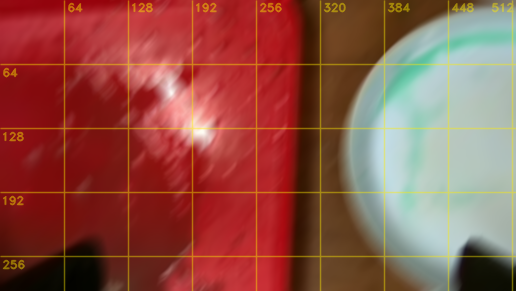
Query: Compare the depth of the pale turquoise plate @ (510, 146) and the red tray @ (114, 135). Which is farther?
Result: The red tray
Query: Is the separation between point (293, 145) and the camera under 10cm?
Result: Nope
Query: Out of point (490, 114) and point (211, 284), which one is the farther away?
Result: Point (211, 284)
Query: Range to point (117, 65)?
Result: Around 34.1cm
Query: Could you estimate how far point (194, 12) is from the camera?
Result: Around 31.2cm
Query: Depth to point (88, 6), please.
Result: Around 34.7cm
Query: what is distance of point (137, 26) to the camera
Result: Around 33.2cm
